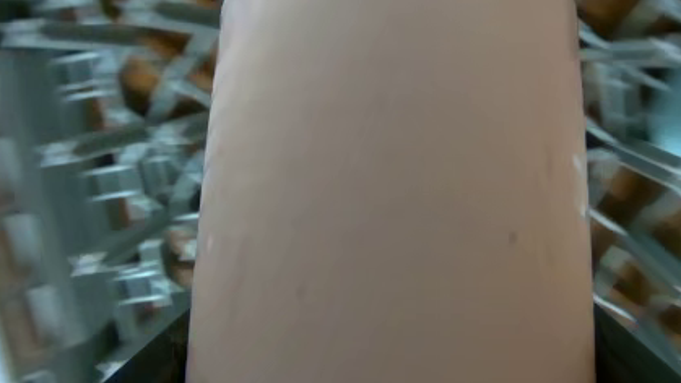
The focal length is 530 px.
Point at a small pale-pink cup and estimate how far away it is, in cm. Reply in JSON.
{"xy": [397, 143], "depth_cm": 7.4}
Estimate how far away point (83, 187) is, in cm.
30.8
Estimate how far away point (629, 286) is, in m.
0.309
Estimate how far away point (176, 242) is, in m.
0.321
